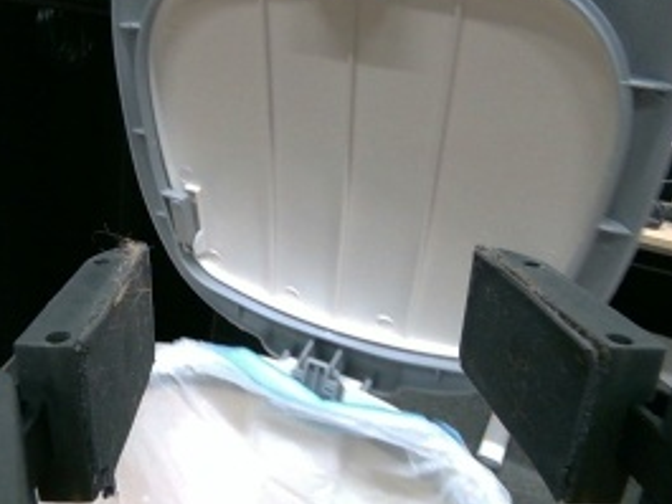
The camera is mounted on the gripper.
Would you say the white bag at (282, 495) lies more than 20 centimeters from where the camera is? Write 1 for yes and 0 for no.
1
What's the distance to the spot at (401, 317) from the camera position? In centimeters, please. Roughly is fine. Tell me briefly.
Close to 24 centimeters.
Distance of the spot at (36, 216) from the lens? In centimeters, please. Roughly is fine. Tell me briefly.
130 centimeters, roughly.
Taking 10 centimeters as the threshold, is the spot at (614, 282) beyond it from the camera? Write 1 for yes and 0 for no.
1
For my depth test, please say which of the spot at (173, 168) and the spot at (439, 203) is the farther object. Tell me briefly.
The spot at (173, 168) is further away.
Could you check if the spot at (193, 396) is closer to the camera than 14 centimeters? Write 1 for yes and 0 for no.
0
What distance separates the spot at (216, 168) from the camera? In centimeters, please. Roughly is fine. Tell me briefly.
Approximately 23 centimeters.
